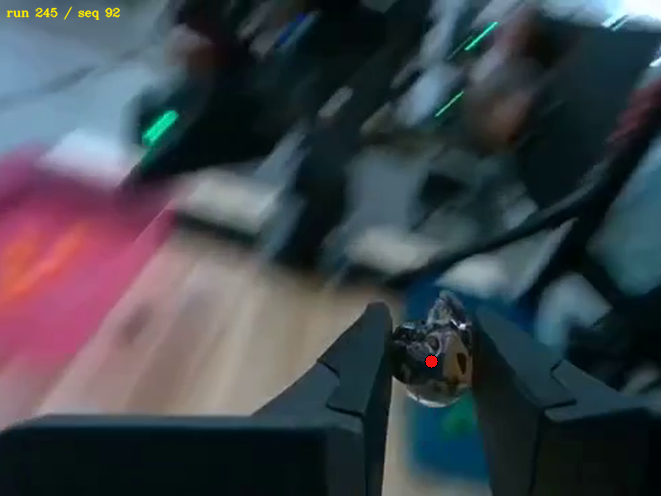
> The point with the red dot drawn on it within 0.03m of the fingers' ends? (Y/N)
Y
